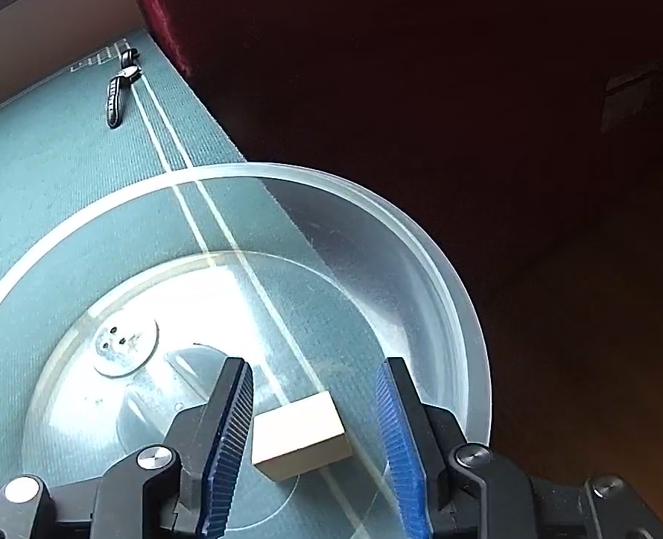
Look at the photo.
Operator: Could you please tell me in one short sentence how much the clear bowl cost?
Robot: I'm sorry, but the photo can't tell me what the bowl cost.
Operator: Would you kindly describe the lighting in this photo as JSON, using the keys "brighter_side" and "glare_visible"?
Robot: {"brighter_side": "left", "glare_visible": true}
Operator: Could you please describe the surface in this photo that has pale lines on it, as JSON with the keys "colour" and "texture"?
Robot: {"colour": "blue-green", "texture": "finely ribbed or woven"}
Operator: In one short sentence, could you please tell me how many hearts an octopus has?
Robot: An octopus has three hearts.
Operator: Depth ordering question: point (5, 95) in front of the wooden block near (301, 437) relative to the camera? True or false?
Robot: False.
